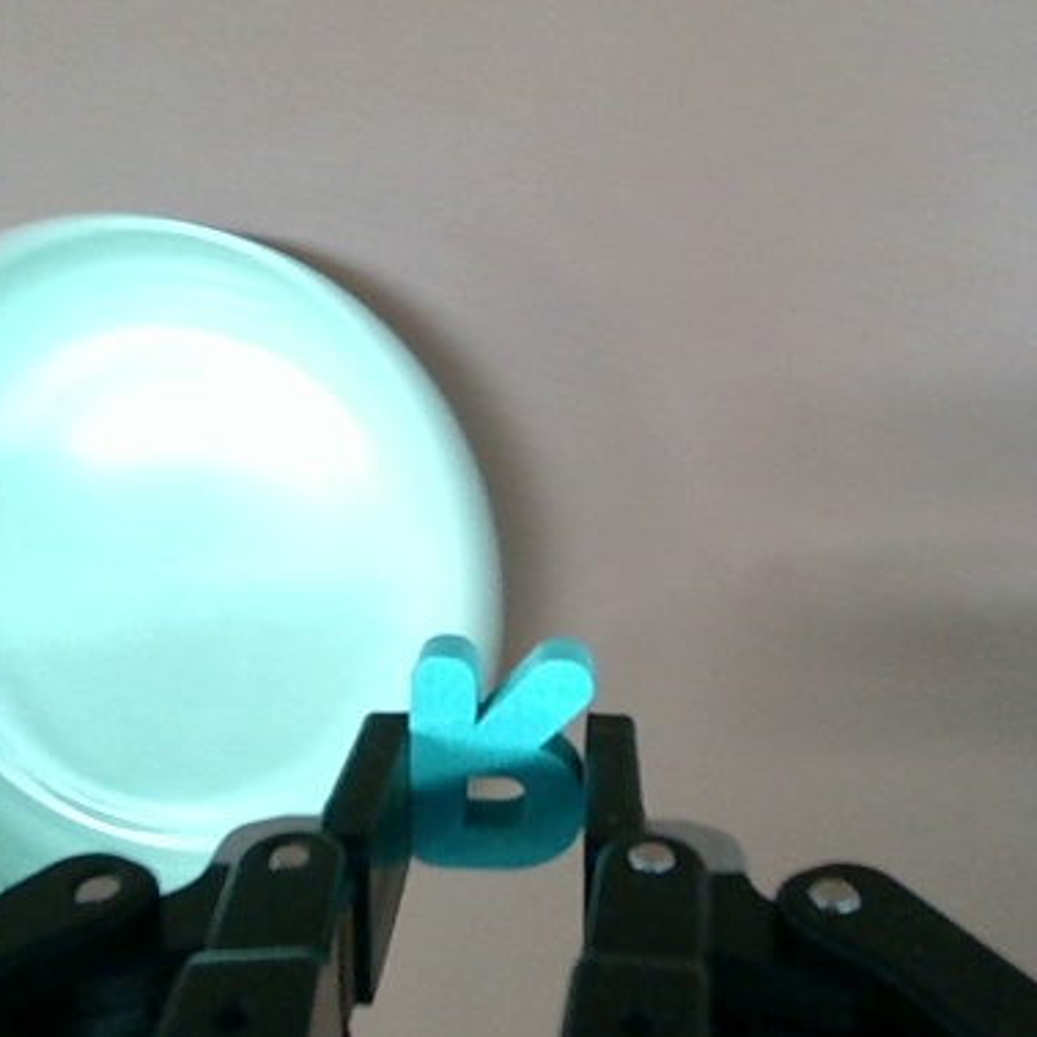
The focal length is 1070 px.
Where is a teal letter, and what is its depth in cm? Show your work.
Location: (495, 769)
Endpoints: (497, 871), (502, 684)
Apparent span = √((502 − 497)² + (871 − 684)²) = 187 px
True span ≈ 2.8 cm
Depth = focal length × true span / apparent span = 1070 × 2.8 / 187 = 16.0 cm
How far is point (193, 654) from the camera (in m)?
0.306
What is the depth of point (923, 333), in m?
0.284
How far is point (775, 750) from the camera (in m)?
0.293
